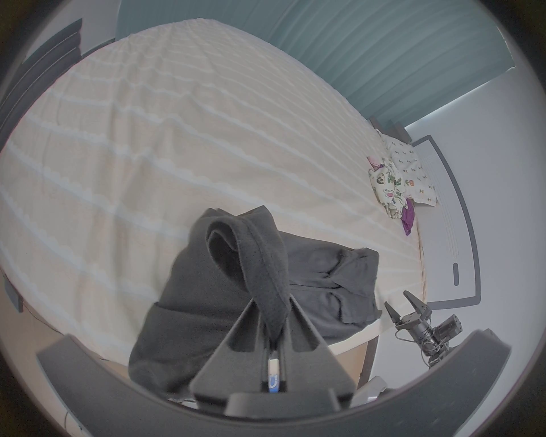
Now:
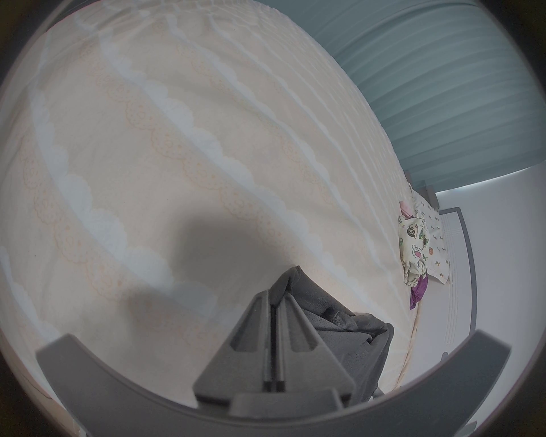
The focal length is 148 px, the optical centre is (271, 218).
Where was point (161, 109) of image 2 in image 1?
[234, 195]
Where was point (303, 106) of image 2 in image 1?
[280, 144]
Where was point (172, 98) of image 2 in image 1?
[234, 187]
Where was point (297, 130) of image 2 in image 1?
[284, 167]
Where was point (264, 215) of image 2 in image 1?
[289, 218]
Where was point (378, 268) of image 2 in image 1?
[356, 216]
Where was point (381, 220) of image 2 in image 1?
[350, 185]
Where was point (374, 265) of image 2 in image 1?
[352, 216]
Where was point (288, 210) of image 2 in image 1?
[297, 211]
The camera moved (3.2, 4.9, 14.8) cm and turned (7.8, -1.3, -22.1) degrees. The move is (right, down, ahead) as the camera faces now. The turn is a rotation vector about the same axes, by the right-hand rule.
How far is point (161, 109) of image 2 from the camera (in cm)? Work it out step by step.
In image 1: (234, 195)
Lens distortion: too large to triangulate
Depth ≈ 6.7 cm
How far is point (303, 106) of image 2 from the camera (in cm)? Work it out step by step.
In image 1: (280, 144)
Lens distortion: too large to triangulate
Depth ≈ 16.1 cm
